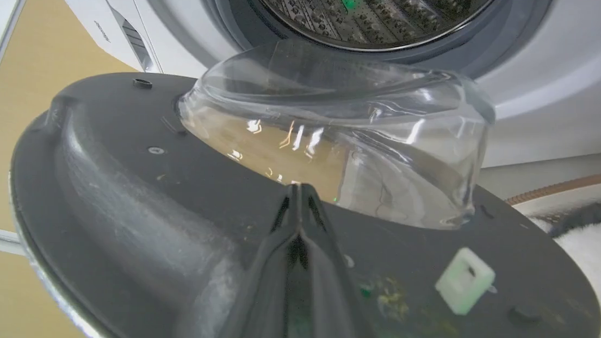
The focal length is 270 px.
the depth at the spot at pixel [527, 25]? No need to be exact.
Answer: 24 centimetres.
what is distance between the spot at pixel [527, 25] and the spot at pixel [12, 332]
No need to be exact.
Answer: 156 centimetres.
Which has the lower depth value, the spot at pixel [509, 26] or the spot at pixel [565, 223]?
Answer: The spot at pixel [509, 26].
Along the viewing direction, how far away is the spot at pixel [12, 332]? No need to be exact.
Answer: 85 centimetres.
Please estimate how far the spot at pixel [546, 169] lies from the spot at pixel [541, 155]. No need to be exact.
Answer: 4 centimetres.
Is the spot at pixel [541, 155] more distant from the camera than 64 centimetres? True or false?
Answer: False.
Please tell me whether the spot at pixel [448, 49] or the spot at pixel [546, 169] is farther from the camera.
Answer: The spot at pixel [546, 169].
